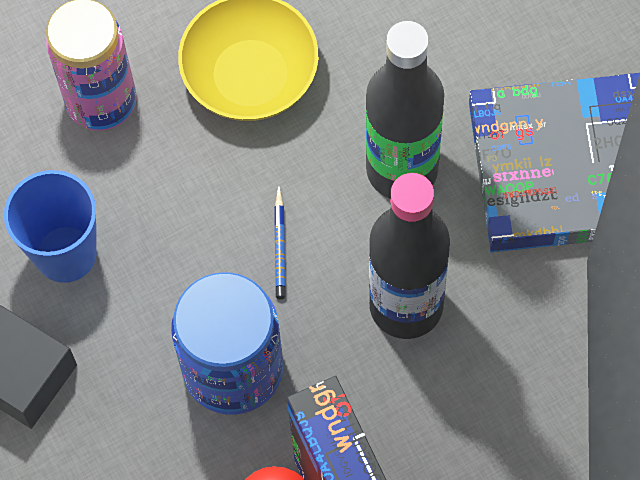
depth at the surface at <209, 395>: 1.56 metres
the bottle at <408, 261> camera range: 1.48 metres
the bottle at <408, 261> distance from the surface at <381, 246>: 0.02 metres
